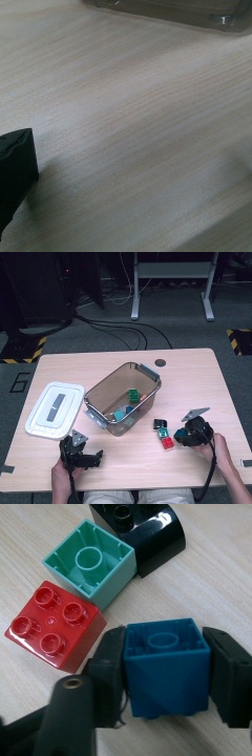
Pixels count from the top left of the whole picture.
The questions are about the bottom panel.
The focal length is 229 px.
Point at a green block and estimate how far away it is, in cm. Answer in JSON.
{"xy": [94, 562], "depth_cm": 11.4}
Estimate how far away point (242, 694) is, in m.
0.070
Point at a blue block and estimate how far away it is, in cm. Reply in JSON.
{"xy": [166, 661], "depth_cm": 7.7}
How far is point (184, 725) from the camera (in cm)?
10.5
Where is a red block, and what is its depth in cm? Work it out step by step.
Location: (53, 625)
Edges: (25, 605), (90, 646)
Size in pixels = √((90 - 25)² + (646 - 605)²) = 77 px
Real size ≈ 3.5 cm
Depth = focal length × real size / size in pixels = 229 × 3.5 / 77 = 10.4 cm
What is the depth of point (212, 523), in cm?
13.8
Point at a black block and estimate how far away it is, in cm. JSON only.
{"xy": [145, 530], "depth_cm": 11.6}
